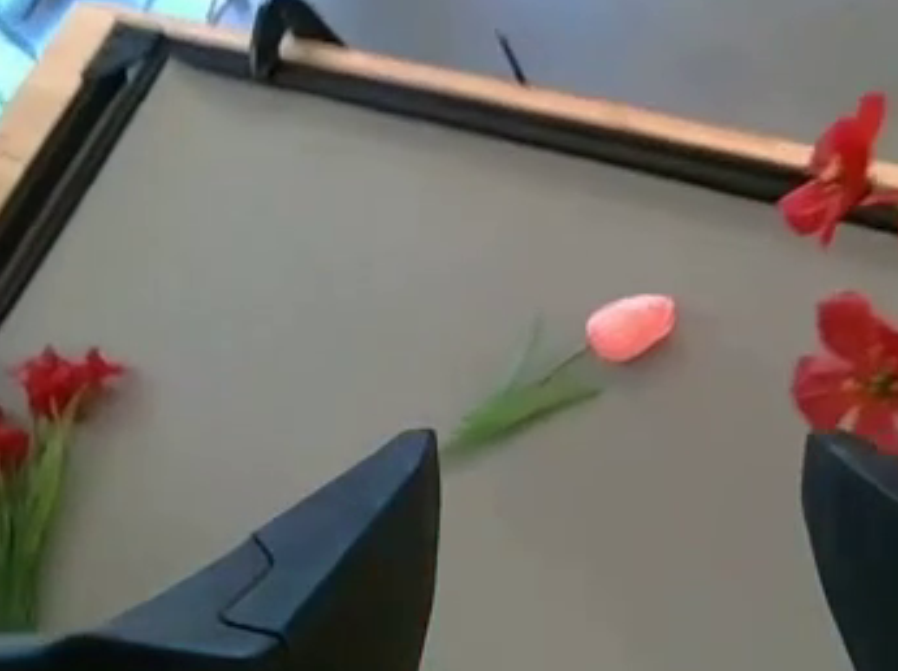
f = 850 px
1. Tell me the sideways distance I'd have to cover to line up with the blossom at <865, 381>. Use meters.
right 0.050 meters
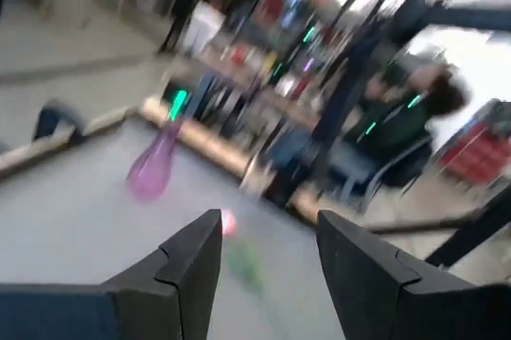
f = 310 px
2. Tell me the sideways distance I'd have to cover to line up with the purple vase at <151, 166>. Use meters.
left 0.166 meters
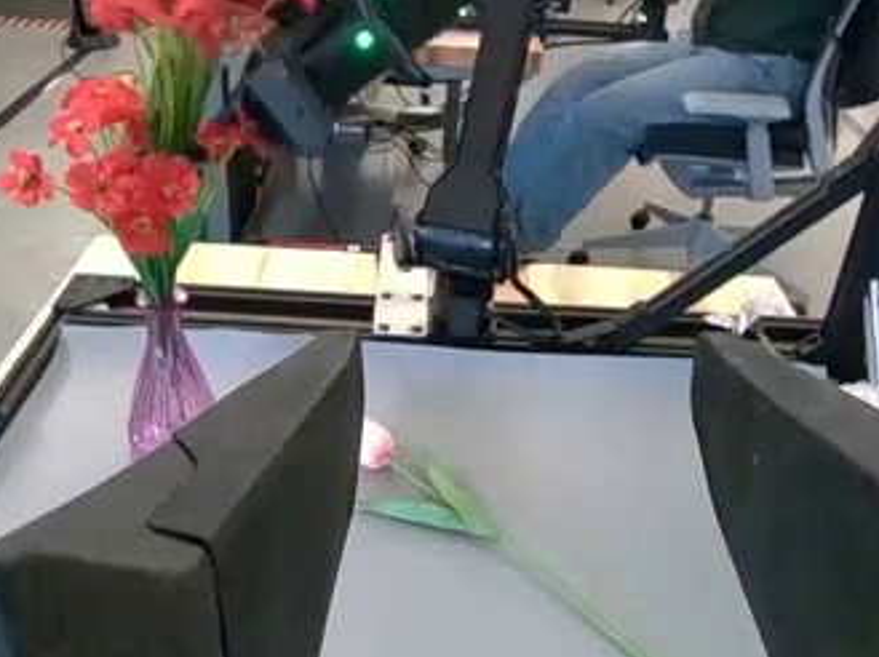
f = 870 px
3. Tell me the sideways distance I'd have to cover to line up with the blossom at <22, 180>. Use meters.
left 0.250 meters
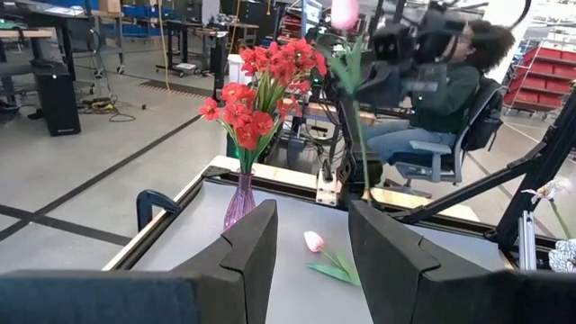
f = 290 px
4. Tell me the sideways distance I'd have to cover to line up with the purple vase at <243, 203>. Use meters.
left 0.097 meters
